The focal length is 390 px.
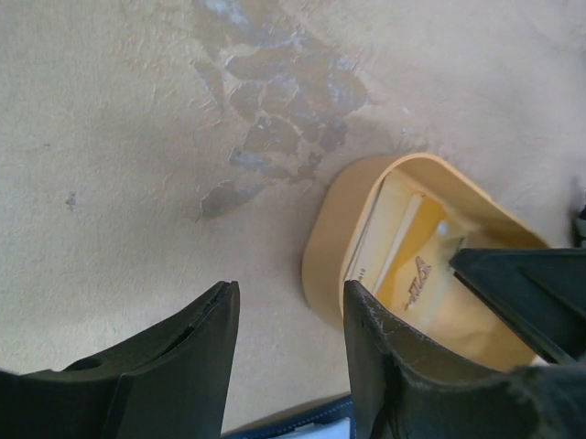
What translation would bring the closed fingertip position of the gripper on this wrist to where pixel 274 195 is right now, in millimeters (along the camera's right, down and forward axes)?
(-8, -39, 53)

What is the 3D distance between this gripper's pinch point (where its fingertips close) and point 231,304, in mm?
27

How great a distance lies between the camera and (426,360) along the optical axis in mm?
74

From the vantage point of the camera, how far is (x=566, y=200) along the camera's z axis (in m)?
0.339

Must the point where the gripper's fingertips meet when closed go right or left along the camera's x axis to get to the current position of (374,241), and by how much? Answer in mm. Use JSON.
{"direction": "right", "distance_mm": 48}

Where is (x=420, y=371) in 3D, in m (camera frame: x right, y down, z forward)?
(0.022, 0.026, 0.065)

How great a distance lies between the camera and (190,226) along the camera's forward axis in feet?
0.599

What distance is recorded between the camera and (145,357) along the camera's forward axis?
0.077m

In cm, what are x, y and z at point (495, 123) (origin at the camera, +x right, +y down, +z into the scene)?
(14.9, -7.1, 28.1)

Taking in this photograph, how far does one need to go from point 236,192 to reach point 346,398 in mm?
142

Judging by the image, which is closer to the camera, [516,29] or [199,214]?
[199,214]

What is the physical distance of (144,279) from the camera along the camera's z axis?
175 millimetres

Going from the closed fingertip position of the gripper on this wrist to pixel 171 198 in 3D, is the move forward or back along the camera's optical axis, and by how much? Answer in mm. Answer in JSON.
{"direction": "forward", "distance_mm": 29}

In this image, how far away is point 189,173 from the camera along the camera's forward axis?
0.180 m

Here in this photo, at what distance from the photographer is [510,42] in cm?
28.0

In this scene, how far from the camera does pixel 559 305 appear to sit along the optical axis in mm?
194

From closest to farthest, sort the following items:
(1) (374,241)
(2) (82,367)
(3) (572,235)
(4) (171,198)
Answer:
(2) (82,367) → (4) (171,198) → (1) (374,241) → (3) (572,235)

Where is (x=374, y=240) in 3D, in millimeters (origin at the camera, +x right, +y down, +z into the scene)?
(47, 12, 224)

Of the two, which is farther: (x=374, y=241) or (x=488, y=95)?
(x=488, y=95)

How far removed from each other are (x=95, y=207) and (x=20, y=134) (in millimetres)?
36

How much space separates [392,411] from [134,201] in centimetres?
14.1

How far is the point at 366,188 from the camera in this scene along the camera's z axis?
0.600ft

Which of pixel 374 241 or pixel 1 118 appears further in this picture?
pixel 374 241

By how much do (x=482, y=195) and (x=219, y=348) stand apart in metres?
0.169

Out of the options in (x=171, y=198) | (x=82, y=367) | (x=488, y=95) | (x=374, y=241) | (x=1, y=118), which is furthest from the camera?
(x=488, y=95)

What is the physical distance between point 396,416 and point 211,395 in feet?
0.194
